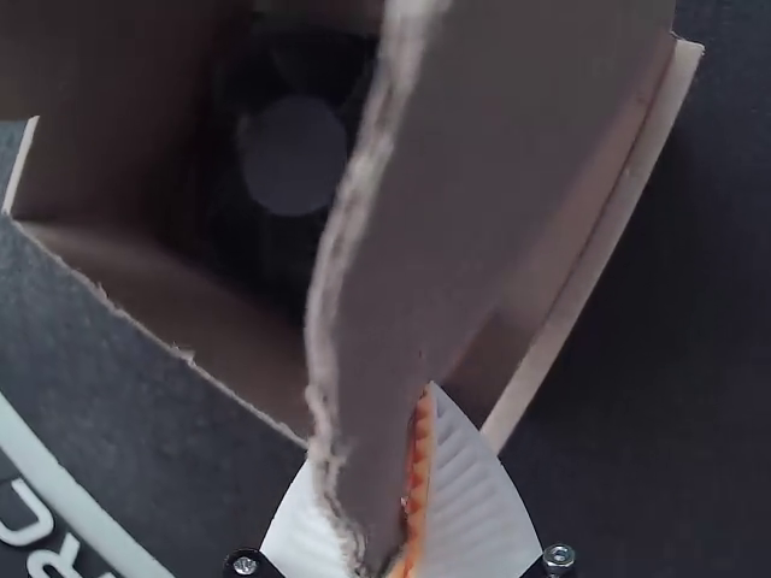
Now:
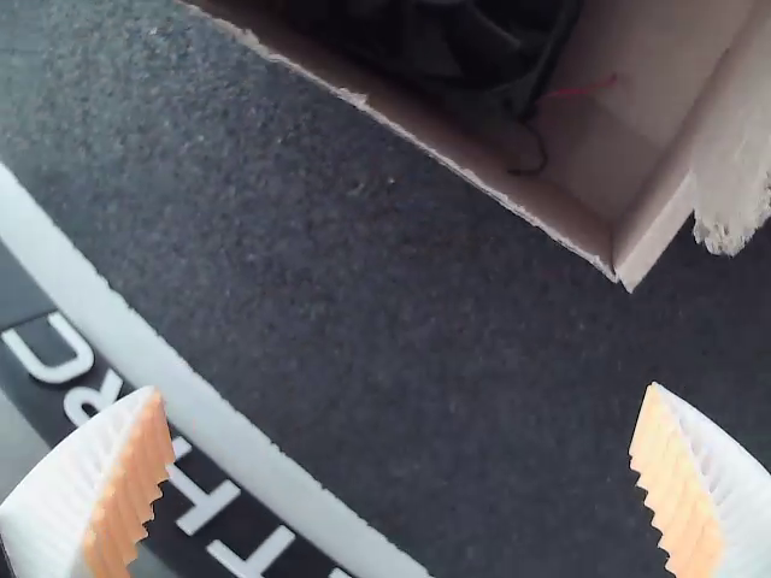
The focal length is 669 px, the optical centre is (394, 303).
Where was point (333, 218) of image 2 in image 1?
[232, 417]
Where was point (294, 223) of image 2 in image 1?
[202, 421]
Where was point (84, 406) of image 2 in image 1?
[45, 567]
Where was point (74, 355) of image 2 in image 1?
[35, 519]
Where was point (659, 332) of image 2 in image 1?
[548, 514]
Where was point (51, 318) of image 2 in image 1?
[14, 483]
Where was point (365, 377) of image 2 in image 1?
hidden
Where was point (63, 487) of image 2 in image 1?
on the gripper
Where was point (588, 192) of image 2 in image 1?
[463, 387]
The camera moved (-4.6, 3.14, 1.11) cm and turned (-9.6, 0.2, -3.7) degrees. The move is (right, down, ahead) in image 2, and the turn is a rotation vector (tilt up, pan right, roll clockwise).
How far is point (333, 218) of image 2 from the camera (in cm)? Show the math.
Match in image 1: (232, 417)
Lens distortion: too large to triangulate
Depth ≈ 26.0 cm
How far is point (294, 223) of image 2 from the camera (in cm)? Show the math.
Match in image 1: (202, 421)
Lens distortion: too large to triangulate
Depth ≈ 26.6 cm
